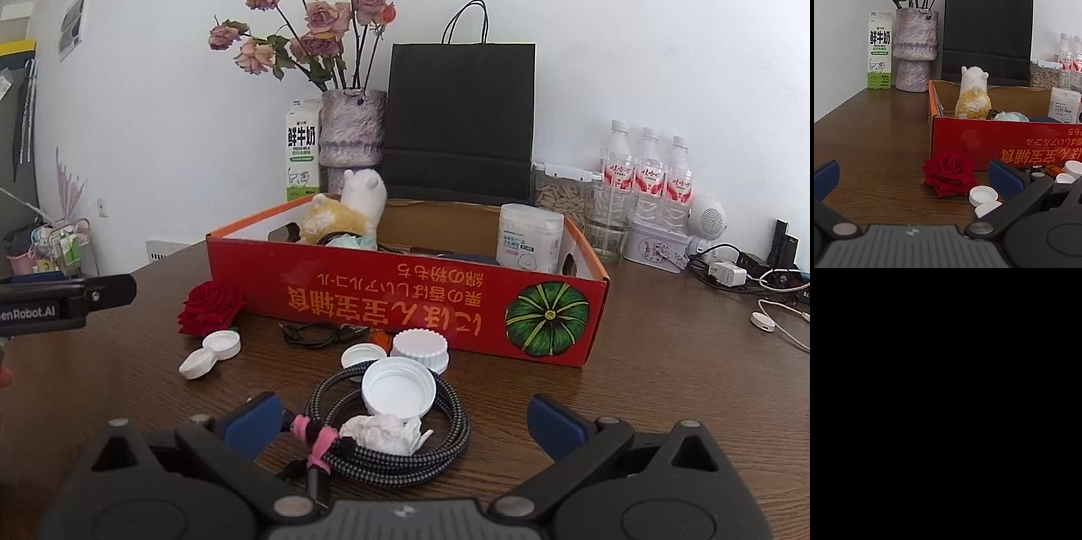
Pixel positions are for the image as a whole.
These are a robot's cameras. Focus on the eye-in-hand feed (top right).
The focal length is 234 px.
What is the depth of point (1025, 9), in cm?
55.5
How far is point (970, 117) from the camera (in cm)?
34.5
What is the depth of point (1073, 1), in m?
0.613
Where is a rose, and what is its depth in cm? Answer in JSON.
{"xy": [950, 172], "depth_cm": 22.5}
